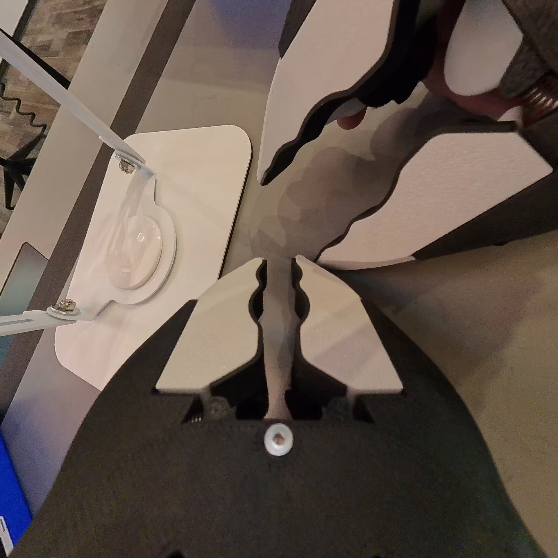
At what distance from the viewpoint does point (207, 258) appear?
169 millimetres

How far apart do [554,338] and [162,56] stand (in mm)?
372

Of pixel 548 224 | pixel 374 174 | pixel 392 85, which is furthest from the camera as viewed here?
pixel 374 174

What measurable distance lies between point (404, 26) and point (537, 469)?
0.161m

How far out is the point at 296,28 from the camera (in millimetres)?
78

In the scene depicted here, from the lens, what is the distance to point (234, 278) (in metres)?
0.106

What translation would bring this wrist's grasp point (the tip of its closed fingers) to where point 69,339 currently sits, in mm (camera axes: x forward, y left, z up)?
(71, 193, -65)

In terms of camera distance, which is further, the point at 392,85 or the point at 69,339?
the point at 69,339

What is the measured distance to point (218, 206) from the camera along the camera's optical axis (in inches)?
6.83

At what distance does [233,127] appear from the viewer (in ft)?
0.595

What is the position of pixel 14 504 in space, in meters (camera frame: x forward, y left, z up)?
(0.197, 0.223, -0.190)

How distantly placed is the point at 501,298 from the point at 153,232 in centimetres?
21.9

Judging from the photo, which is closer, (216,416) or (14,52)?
(216,416)

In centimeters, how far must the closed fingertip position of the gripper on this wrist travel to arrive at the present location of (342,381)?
9.0

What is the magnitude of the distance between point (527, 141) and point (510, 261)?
71 millimetres

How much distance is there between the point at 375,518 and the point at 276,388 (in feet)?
0.336

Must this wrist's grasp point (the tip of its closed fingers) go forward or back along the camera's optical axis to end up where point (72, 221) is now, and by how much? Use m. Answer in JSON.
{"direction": "forward", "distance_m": 0.110}

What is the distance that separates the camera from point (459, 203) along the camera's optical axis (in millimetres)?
70

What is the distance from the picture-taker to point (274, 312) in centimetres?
14.6

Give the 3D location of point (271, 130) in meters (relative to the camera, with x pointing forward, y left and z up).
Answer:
(0.103, 0.004, 0.065)

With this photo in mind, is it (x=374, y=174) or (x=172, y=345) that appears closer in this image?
(x=172, y=345)

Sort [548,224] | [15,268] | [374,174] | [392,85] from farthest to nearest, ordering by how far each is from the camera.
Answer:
[15,268] > [374,174] > [392,85] > [548,224]

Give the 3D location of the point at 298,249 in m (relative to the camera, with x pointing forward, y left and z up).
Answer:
(0.147, -0.012, 0.018)

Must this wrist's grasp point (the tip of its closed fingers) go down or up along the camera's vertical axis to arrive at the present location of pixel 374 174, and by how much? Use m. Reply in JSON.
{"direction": "up", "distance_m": 0.050}

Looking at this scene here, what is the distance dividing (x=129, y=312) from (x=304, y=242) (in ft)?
0.504

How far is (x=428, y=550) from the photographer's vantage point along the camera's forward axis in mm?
36

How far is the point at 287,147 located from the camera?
0.101 metres
